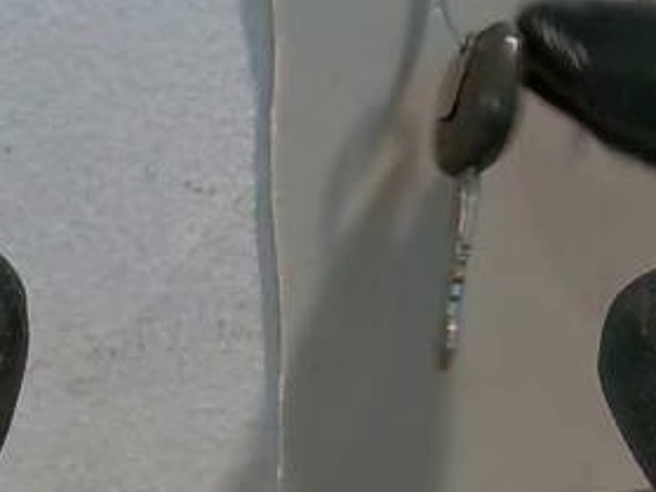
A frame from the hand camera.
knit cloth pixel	knit cloth not visible
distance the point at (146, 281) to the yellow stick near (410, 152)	no yellow stick in this image
